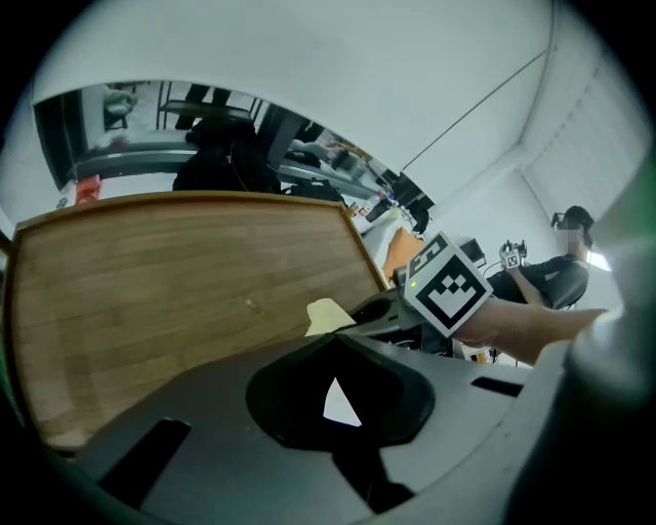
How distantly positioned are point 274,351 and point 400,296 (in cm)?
15.9

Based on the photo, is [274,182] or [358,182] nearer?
[274,182]

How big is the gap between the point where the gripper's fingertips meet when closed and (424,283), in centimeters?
7.9

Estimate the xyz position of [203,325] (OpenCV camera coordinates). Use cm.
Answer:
(-13.8, 7.1, 13.3)

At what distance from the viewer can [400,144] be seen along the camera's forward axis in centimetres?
70.2

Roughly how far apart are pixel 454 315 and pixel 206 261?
0.890ft

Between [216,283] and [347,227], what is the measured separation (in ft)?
0.956

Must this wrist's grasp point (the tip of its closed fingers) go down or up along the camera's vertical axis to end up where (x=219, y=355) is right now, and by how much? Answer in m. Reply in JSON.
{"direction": "down", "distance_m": 0.049}

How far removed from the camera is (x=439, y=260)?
0.371 ft

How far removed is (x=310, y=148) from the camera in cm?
113.1

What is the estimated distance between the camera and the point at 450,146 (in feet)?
2.736

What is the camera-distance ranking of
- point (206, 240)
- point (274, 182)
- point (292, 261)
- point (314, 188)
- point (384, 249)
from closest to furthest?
point (206, 240) < point (292, 261) < point (274, 182) < point (314, 188) < point (384, 249)

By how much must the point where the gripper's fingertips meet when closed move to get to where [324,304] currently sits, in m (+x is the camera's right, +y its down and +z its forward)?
(-0.018, 0.008, 0.101)

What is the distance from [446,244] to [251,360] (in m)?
0.161

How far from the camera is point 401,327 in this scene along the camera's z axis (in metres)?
0.140

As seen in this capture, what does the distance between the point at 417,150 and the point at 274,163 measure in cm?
87.2

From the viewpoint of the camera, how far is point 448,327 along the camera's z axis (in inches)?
4.55

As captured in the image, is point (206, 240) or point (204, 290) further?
point (206, 240)

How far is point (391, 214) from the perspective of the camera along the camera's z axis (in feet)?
3.639

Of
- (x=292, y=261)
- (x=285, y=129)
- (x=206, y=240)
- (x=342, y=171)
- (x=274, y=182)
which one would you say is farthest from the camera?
(x=342, y=171)

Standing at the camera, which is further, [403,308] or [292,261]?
[292,261]

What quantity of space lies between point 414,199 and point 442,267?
1996 millimetres

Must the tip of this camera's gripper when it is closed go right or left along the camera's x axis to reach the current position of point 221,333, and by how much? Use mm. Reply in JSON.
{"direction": "left", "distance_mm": 129}

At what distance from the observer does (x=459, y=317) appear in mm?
111

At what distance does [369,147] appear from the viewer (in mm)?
658

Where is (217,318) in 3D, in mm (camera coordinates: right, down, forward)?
(-127, 65, 145)

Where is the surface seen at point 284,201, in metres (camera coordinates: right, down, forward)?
(-0.087, -0.109, 0.270)
